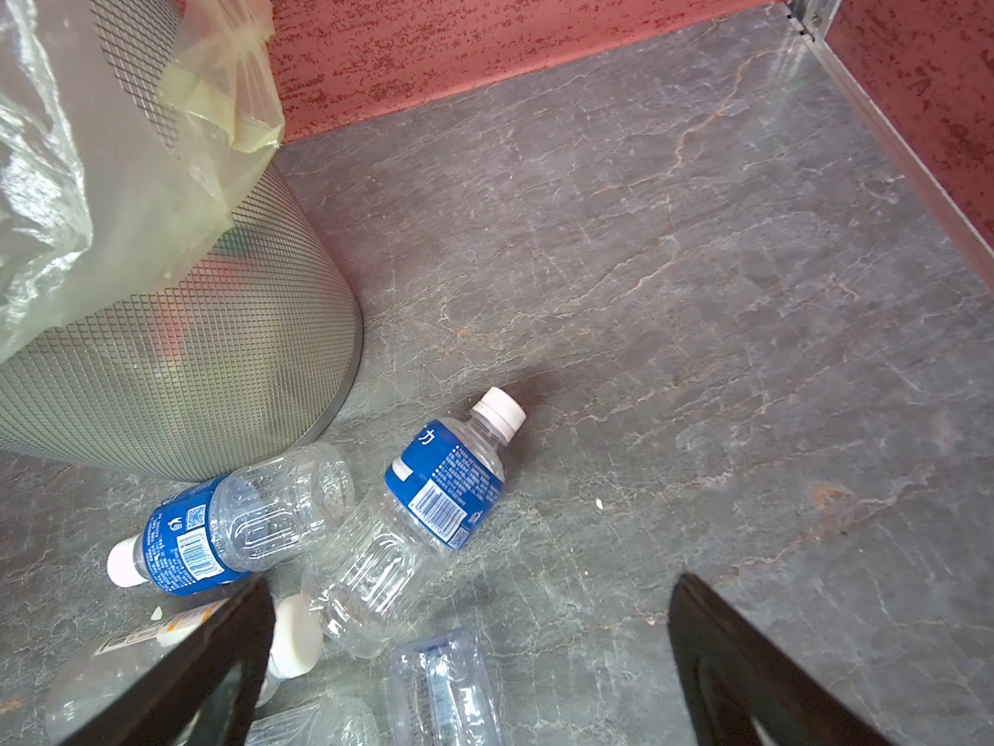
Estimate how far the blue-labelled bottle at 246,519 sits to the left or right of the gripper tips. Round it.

13 cm left.

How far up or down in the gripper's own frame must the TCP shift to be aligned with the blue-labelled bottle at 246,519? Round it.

11 cm down.

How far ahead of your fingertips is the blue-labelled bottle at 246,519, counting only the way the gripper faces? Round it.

13 cm.

